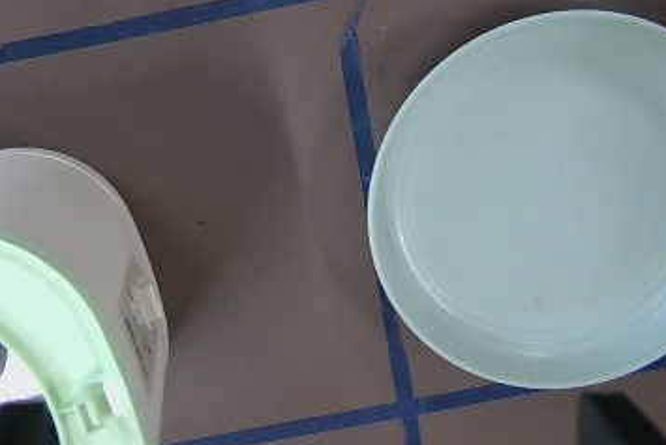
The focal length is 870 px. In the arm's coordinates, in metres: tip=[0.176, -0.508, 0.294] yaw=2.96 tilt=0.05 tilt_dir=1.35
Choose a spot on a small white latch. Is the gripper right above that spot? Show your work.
Small white latch: pixel (94, 406)
Going straight down, the gripper lands at: (268, 133)
Offset right in the image ≈ -0.064 m
Offset up in the image ≈ -0.065 m
Image right, in the arm's axes = (cos(yaw), sin(yaw)) = (cos(2.96), sin(2.96)) = (-0.984, 0.181)
Image up, in the arm's axes = (-sin(yaw), cos(yaw)) = (-0.181, -0.984)
Move = offset right × image right + offset up × image up = -0.064 × (-0.984, 0.181) + (-0.065) × (-0.181, -0.984) = (0.075, 0.052) m
Target = tip + move = (0.176, -0.508) + (0.075, 0.052) = (0.251, -0.456) m
Length of the move = √(0.075² + 0.052²) = 0.091 m
Lined up (within 0.02 m)? 0.091 ≥ 0.02, so no
